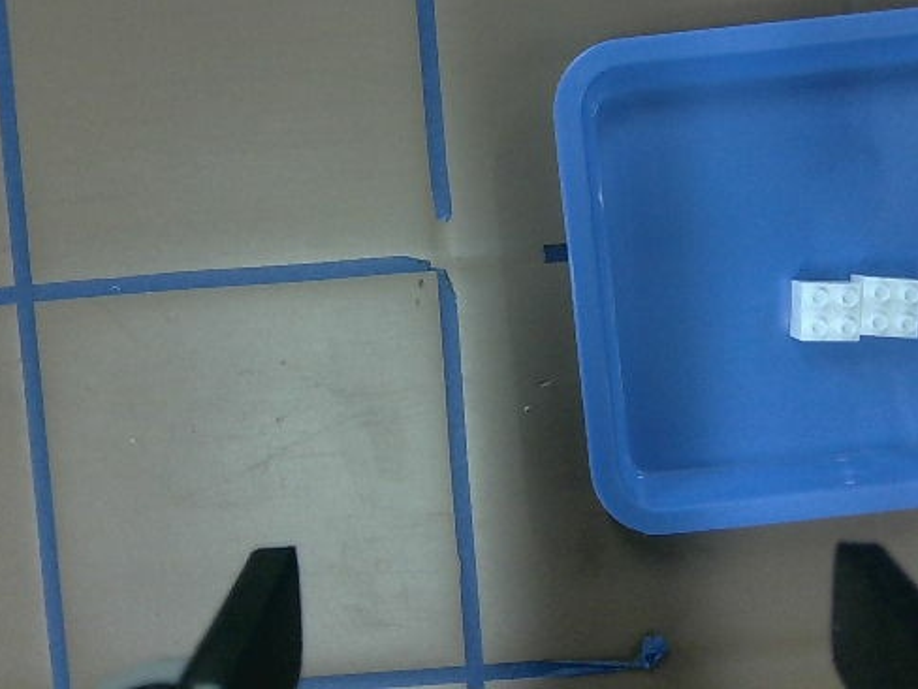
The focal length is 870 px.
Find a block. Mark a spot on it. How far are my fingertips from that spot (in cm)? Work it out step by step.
Where the fingertips would meet: at (570, 552), depth ≈ 16.0 cm
Block: at (826, 307), depth ≈ 47.7 cm
Forward = object depth − fingertip depth = 47.7 − 16.0 = 31.7 cm
Right of the fingertips ≈ 16.4 cm
Down from the fingertips ≈ -1.9 cm
Total distance = √(forward² + right² + down²) = √(31.7² + 16.4² + (-1.9)²) = 35.7 cm
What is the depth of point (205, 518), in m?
0.50
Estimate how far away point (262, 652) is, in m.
0.12
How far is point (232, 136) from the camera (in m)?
0.49
